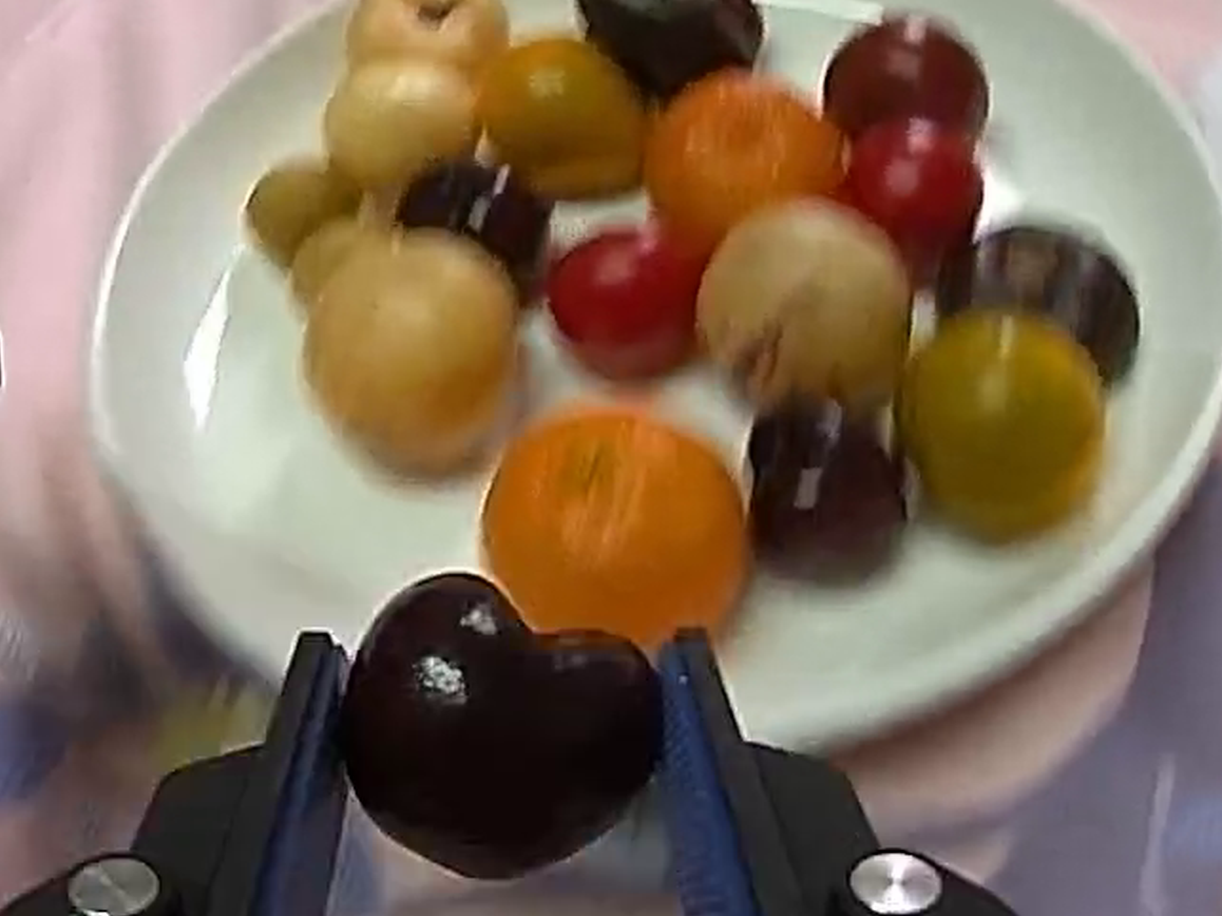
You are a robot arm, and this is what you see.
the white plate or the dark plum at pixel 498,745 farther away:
white plate
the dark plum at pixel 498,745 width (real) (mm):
32
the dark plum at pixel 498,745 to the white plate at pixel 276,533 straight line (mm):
138
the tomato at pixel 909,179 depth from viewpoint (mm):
232
